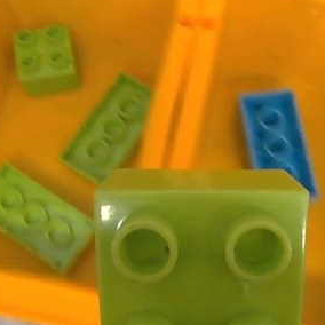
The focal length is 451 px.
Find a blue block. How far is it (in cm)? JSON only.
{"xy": [278, 142], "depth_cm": 24.5}
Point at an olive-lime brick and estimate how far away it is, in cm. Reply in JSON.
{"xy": [200, 282], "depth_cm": 6.1}
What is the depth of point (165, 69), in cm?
19.4
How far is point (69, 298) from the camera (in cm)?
20.4
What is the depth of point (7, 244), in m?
0.248
